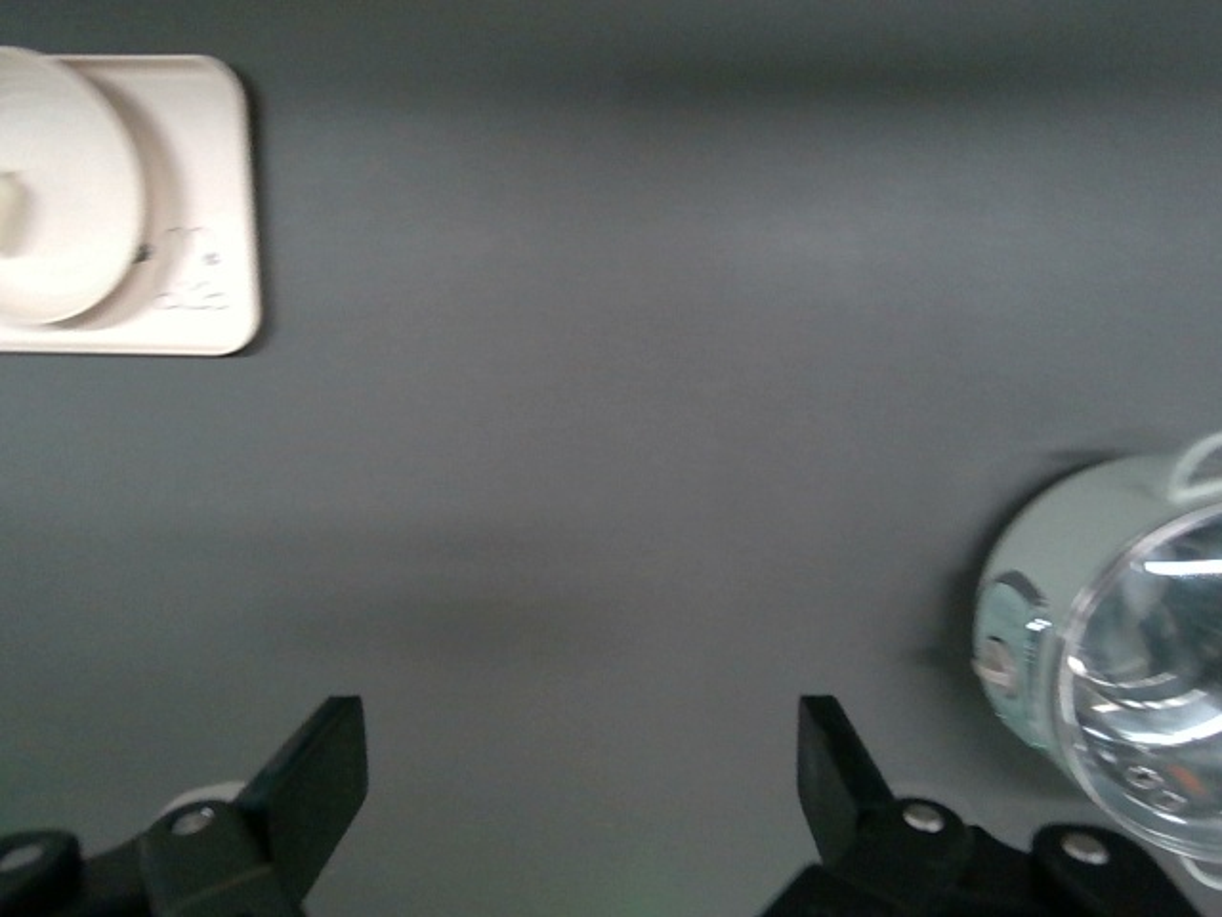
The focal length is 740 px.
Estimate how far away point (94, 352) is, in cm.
60.0
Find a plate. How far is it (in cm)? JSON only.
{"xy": [67, 190], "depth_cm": 57.6}
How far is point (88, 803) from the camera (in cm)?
67.1
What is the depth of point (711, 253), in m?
0.56
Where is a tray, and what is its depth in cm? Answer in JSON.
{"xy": [212, 115], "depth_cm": 56.1}
